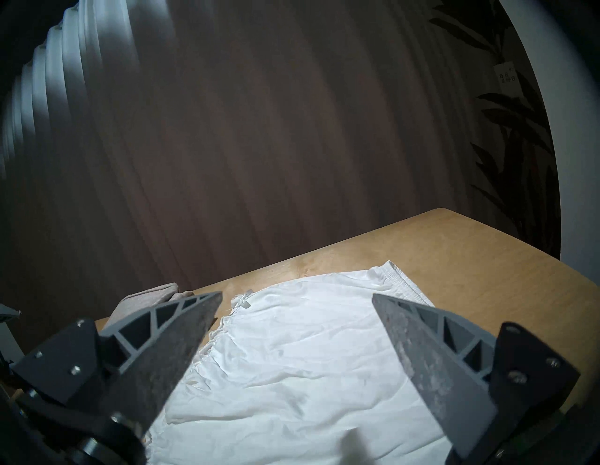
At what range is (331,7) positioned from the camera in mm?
796

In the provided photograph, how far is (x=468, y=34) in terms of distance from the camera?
0.613 meters

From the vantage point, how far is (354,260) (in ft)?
1.394

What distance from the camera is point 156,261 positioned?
1219 millimetres

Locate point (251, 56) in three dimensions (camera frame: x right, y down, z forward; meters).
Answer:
(-0.193, -0.749, 0.889)

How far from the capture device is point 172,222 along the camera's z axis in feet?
3.762

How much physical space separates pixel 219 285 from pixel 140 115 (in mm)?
1018

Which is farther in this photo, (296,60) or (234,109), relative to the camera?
(234,109)

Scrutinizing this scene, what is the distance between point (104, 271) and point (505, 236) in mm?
1827

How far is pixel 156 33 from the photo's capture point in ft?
2.950

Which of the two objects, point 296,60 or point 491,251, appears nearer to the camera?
point 491,251

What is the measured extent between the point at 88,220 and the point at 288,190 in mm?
1234

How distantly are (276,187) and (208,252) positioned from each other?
49.5 centimetres

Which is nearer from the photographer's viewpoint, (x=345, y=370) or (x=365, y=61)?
(x=345, y=370)

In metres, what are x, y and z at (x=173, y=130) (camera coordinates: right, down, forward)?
(-0.581, -0.479, 1.011)

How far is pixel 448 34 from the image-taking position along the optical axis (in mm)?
764

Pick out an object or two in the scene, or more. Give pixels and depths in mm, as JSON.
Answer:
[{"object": "white shorts", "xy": [308, 357], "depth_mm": 237}]

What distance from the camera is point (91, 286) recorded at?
1328 millimetres
